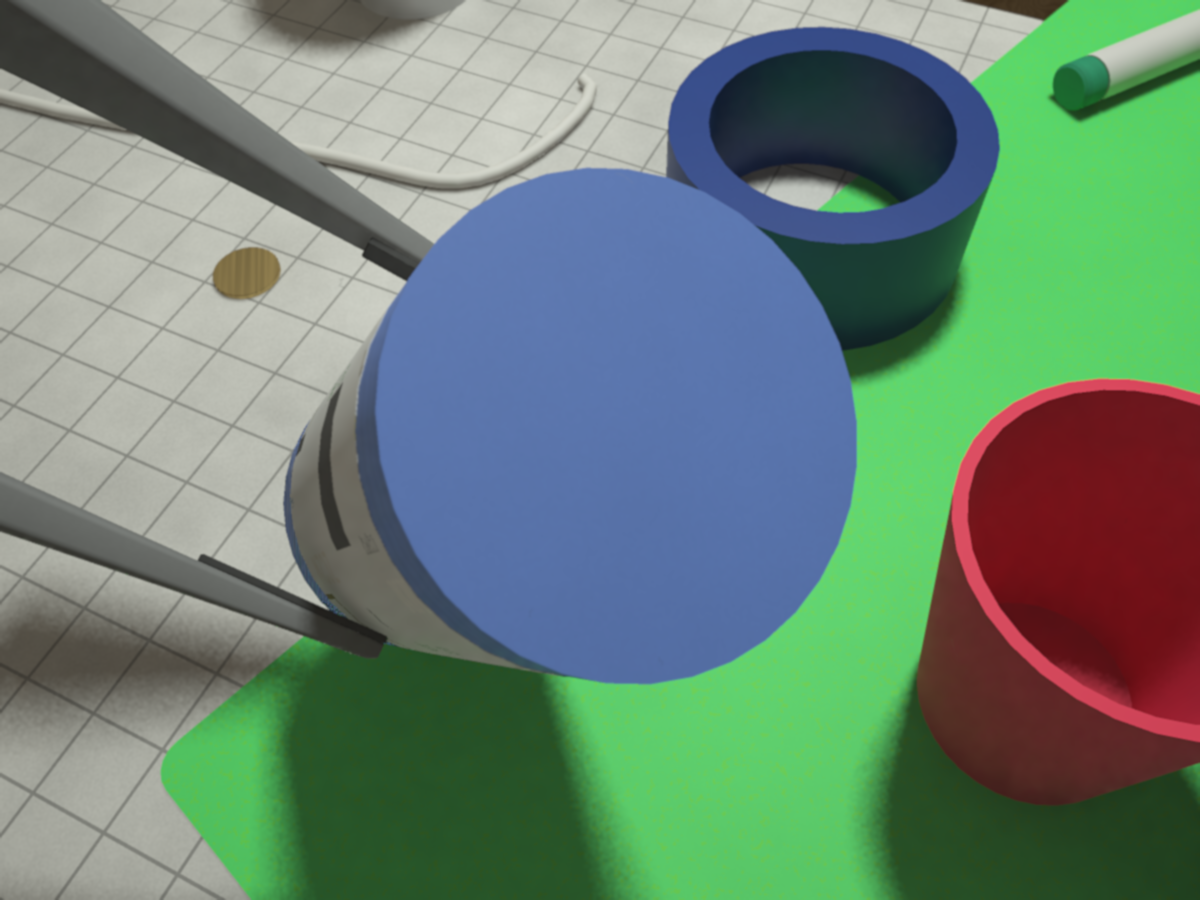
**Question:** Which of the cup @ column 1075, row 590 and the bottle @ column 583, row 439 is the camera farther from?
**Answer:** That's the cup.

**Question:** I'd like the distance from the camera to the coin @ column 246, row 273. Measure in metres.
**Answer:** Somewhere near 0.359m.

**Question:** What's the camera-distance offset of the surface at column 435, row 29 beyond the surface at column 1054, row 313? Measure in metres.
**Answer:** I'd say 0.093m.

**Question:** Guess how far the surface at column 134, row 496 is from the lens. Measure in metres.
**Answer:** 0.312m or so.

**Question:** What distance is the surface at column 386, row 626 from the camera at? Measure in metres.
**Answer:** 0.180m from the camera.

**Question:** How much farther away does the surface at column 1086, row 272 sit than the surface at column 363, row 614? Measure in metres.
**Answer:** Looks like 0.165m.

